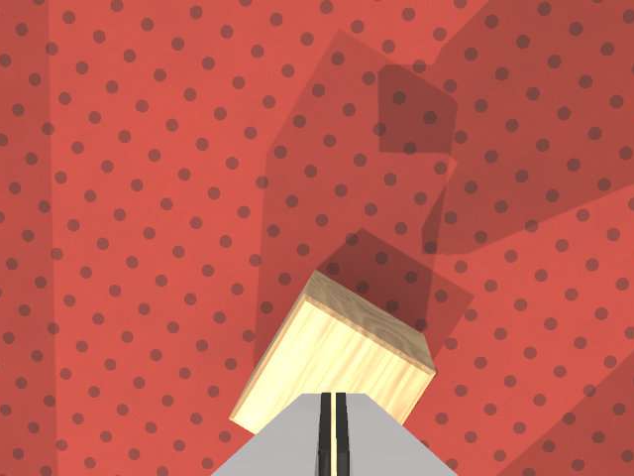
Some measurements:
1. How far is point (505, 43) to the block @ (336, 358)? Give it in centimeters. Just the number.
11.4
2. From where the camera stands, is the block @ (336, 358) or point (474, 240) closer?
block @ (336, 358)
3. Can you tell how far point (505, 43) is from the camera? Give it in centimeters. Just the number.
21.8
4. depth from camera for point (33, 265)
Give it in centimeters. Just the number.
23.9
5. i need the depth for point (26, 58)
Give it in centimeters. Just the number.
23.0
